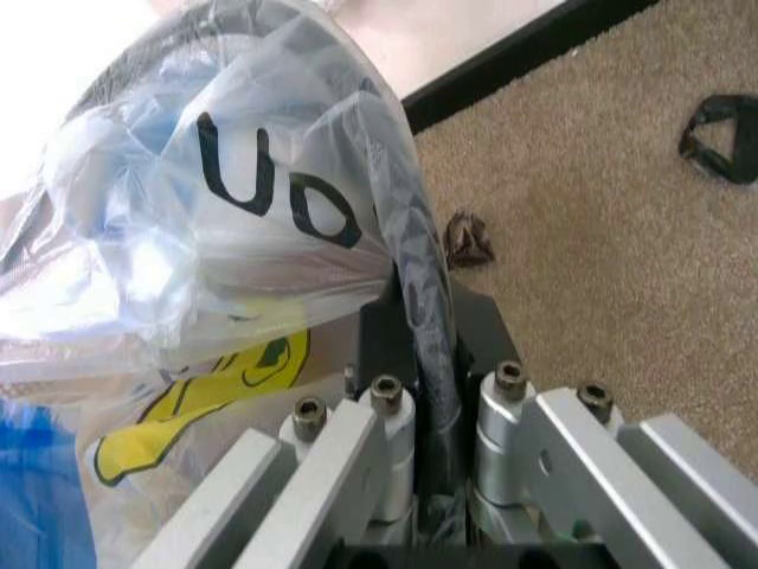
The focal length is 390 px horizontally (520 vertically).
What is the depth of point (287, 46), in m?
0.11
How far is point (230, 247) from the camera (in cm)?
13.1
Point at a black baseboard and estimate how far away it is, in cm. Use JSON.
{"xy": [570, 24], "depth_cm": 41.1}
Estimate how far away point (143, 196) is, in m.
0.13
